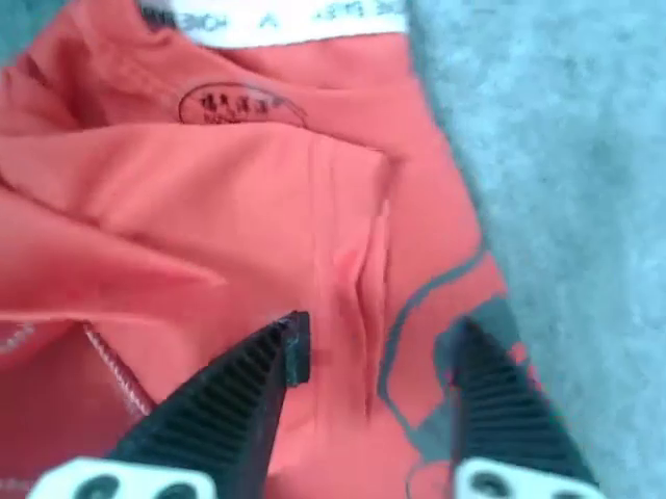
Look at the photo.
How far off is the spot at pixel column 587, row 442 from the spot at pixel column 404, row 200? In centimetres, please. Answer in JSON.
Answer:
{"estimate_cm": 13.2}
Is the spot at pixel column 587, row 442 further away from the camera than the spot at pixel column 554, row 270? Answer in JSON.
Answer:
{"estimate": true}
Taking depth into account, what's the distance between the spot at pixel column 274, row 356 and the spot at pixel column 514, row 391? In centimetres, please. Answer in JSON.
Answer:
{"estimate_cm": 5.4}
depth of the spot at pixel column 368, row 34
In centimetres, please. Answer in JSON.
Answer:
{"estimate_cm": 13.7}
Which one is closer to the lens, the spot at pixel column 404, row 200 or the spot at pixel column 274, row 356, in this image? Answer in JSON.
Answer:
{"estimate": "spot at pixel column 274, row 356"}
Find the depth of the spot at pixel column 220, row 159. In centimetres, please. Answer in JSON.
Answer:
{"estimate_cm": 13.3}
